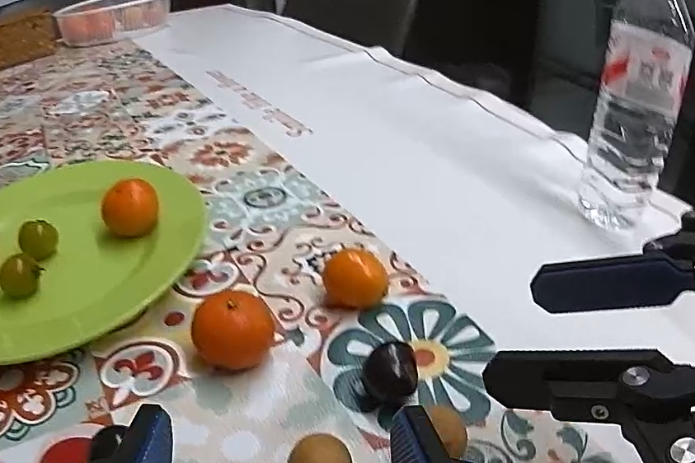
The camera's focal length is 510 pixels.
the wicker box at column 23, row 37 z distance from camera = 83.5 cm.
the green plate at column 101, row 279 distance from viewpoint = 30.0 cm.
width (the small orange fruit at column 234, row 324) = 3.9 cm.
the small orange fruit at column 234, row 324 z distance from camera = 23.3 cm.
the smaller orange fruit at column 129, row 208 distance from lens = 31.4 cm.
